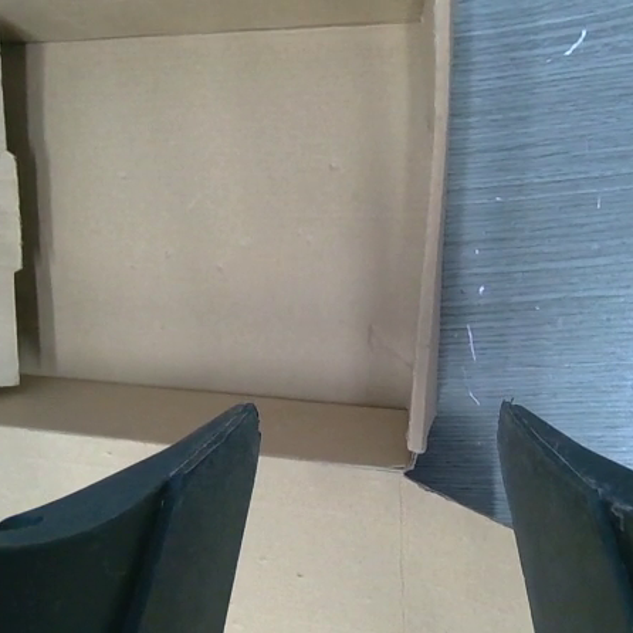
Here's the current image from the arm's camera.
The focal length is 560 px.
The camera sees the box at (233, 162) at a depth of 275 millimetres.
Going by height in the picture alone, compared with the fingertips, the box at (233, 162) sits higher.
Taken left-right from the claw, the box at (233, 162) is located 71 millimetres to the left.
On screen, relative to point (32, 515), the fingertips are higher.
